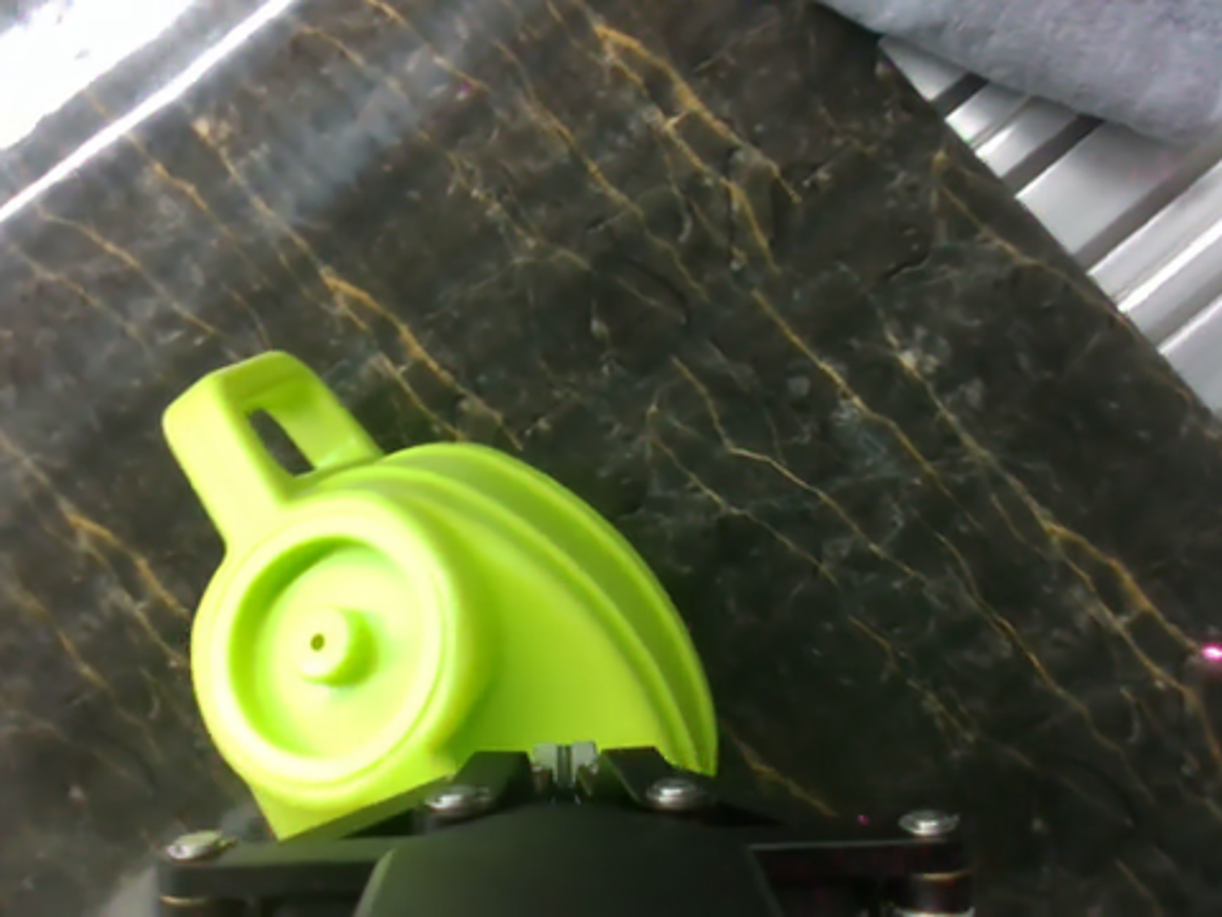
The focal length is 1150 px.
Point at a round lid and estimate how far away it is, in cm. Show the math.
Location: (337, 673)
Endpoints: (225, 753), (442, 563)
Apparent span = √((442 − 225)² + (753 − 563)²) = 288 px
Physical span ≈ 7.7 cm
Depth = focal length × physical span ÷ apparent span = 1150 × 7.7 ÷ 288 = 30.7 cm
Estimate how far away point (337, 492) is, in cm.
32.1
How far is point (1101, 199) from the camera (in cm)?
44.2
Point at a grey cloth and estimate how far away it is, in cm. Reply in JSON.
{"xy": [1129, 59], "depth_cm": 41.5}
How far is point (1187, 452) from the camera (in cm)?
44.2
